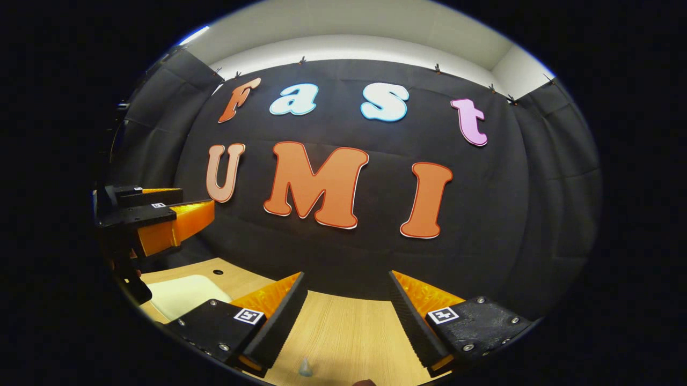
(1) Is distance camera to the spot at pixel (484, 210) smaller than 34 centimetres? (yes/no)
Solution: No
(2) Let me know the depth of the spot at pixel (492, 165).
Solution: 51.8 centimetres
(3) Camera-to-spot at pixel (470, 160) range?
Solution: 53.0 centimetres
